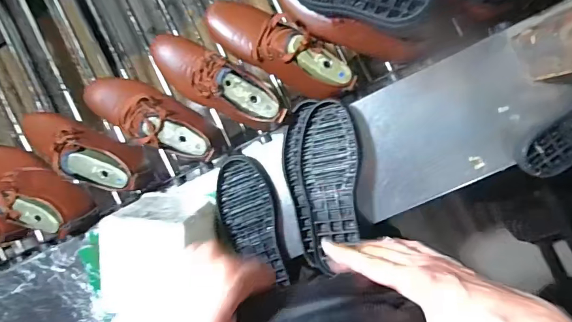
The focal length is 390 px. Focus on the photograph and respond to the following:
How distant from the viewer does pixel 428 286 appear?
1.070 feet

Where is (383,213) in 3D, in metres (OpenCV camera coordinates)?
(0.172, 0.092, 0.691)

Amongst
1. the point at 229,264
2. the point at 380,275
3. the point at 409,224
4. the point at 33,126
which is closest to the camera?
the point at 229,264

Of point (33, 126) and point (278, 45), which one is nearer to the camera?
point (278, 45)

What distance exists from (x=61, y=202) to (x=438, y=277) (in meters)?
0.688

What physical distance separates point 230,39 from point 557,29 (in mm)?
476

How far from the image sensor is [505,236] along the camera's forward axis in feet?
4.320

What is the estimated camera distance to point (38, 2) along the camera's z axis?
1.069 meters

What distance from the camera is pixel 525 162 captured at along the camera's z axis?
24.67 inches

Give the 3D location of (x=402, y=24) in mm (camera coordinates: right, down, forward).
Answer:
(160, -188, 532)

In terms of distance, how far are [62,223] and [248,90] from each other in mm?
438

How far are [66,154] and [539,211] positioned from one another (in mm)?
1331

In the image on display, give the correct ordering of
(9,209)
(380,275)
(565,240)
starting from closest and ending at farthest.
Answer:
(380,275), (9,209), (565,240)

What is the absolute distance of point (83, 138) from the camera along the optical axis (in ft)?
2.435

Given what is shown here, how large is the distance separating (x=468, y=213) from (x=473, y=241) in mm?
98

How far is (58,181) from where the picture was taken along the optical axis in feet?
2.402

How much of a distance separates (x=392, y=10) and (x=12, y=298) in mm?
951

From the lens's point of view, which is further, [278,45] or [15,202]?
[15,202]

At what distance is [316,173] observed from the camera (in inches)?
25.88

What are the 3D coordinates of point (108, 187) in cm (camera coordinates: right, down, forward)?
(-31.7, 4.6, 68.2)

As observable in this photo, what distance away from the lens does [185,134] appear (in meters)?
0.649

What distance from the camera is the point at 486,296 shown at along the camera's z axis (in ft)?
1.041
